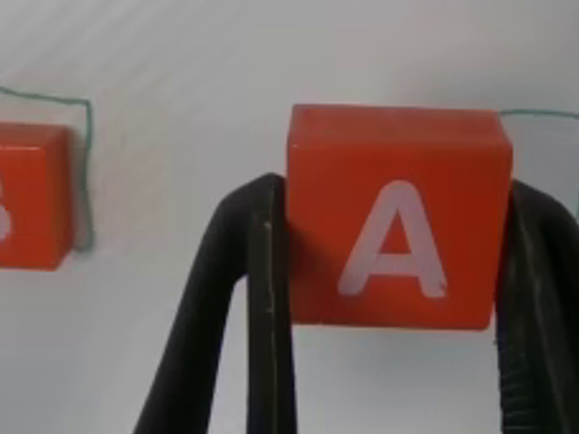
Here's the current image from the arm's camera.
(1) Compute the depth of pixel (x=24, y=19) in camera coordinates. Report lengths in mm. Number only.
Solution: 176
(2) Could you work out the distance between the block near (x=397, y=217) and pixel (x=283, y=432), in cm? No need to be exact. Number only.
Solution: 4
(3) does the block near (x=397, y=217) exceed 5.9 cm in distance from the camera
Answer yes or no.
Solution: Yes.
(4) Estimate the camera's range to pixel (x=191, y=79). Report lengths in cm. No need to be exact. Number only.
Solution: 18
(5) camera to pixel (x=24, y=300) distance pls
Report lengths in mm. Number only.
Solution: 201
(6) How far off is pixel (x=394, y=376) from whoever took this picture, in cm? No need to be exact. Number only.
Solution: 20
